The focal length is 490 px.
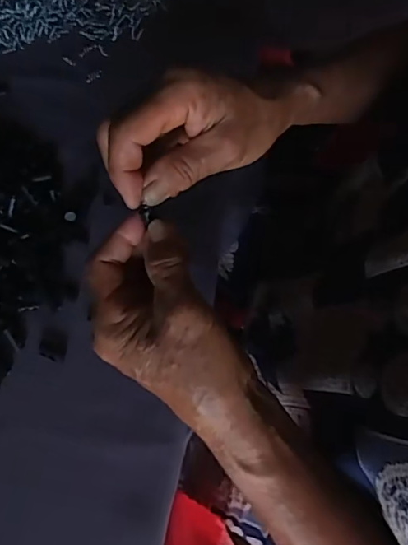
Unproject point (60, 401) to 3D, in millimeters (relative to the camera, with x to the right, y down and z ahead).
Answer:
(-98, 79, 345)

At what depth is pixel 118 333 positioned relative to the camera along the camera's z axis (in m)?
0.254

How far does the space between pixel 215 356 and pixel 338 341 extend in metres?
0.091

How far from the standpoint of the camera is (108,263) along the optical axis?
0.271 metres

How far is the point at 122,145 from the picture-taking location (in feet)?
0.805

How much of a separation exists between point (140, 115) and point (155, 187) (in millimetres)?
40

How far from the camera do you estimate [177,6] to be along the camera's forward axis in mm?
439

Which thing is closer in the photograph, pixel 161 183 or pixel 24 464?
pixel 161 183

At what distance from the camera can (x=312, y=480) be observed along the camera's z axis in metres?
0.275

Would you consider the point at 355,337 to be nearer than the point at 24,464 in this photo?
Yes

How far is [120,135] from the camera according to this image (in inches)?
9.62

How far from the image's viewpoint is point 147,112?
24.2 cm

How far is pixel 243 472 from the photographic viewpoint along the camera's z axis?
0.258 metres

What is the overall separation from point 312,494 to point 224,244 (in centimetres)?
28.0

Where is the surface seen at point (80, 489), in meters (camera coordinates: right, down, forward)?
(-0.080, 0.128, 0.336)

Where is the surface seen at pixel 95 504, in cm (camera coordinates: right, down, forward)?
(-7.0, 13.5, 33.5)

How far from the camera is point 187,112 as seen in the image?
0.247 m

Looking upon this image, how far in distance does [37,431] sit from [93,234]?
0.447 feet

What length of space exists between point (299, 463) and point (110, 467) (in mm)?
129

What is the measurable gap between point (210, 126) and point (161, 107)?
3.0 cm
